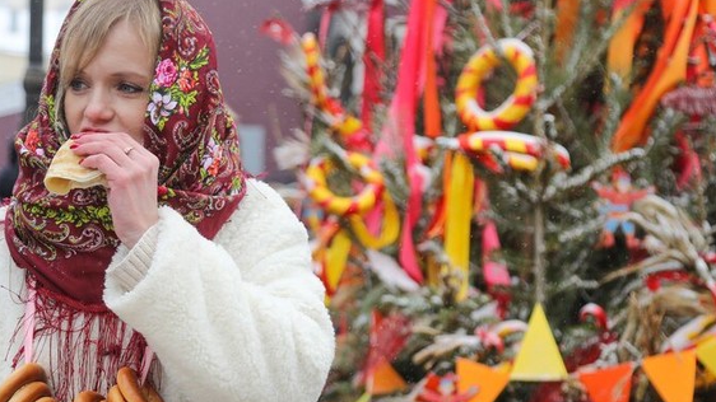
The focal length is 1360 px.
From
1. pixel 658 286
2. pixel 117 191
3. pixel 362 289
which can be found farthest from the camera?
pixel 362 289

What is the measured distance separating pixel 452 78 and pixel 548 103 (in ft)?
3.32

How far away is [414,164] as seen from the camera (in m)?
4.79

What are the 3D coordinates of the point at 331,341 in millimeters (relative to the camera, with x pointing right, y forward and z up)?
(-42, 2191, -227)

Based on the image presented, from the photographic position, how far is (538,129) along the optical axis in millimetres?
4410

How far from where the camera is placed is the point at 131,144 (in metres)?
2.05

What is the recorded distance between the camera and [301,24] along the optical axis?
1639 cm

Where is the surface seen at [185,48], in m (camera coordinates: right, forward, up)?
(-0.28, 2.19, 0.25)

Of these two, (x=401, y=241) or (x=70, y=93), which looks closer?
(x=70, y=93)

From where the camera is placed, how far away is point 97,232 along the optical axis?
7.18ft

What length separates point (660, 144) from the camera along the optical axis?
461cm

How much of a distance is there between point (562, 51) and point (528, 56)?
34cm

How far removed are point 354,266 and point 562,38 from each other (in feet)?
3.82

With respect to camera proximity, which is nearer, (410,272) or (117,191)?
(117,191)

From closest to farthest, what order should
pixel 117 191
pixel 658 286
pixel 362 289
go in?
pixel 117 191 → pixel 658 286 → pixel 362 289

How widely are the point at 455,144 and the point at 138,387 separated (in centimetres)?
252

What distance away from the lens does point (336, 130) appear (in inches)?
219

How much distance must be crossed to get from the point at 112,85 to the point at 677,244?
2.45 m

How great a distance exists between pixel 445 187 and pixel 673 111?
2.62 ft

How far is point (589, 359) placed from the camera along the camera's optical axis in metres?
4.38

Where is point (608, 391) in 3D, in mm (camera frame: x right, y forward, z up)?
(745, 4063, -567)

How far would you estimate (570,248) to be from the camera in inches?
179

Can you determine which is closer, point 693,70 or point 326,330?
point 326,330
